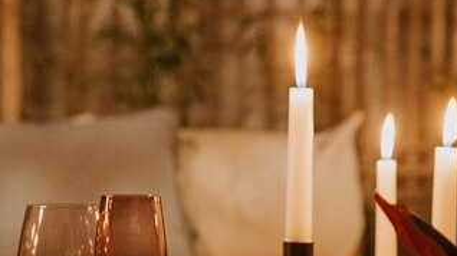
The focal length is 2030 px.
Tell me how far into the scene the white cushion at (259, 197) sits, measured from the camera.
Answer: Looking through the camera, the white cushion at (259, 197) is about 408 centimeters away.
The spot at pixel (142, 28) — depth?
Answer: The spot at pixel (142, 28) is at a depth of 565 centimeters.
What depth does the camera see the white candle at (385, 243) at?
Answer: From the viewpoint of this photo, the white candle at (385, 243) is 203 centimeters away.
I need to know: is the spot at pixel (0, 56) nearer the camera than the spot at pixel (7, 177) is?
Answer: No.
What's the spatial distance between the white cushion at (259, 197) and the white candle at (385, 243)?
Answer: The white candle at (385, 243) lies at a distance from the white cushion at (259, 197) of about 207 centimeters.
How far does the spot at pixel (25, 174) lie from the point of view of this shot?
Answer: The distance between the lens and the spot at pixel (25, 174) is 375 centimeters.
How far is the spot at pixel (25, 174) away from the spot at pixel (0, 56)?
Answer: The direct distance between the spot at pixel (25, 174) and the spot at pixel (0, 56) works out to 175 centimeters.
